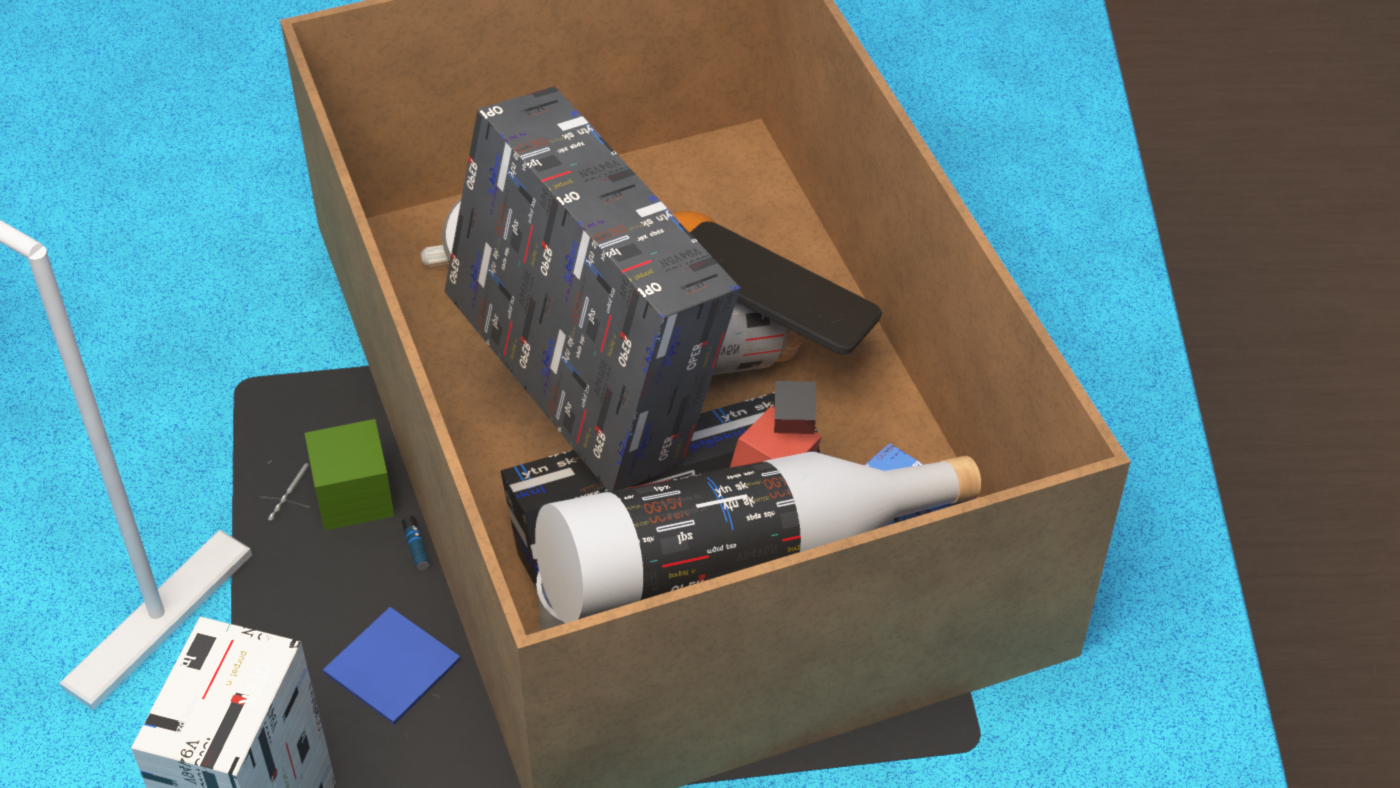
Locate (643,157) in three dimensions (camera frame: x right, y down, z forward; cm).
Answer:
(-4.8, -20.2, 181.2)

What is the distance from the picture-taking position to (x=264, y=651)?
4.202ft

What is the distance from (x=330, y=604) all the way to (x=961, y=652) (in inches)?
17.70

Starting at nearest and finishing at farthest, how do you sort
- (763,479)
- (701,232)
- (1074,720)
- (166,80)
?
1. (763,479)
2. (1074,720)
3. (701,232)
4. (166,80)

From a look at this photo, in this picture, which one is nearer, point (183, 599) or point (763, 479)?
point (763, 479)

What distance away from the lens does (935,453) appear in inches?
63.15

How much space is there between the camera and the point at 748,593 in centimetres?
127.6

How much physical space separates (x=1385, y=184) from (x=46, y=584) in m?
2.087

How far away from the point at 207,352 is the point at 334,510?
0.697ft

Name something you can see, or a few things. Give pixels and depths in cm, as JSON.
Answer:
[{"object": "phone", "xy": [790, 291], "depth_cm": 159.0}, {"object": "block", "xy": [349, 474], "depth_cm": 152.4}]

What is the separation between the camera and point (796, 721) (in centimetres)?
141.2

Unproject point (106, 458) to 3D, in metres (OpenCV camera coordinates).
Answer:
(-0.379, 0.041, 1.354)

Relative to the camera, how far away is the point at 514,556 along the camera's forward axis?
5.052 ft

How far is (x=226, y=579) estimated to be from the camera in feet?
5.001

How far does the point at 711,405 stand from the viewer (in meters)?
1.634

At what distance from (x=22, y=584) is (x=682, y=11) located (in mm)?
681

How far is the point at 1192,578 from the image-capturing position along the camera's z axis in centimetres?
153.4

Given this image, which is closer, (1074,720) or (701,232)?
(1074,720)
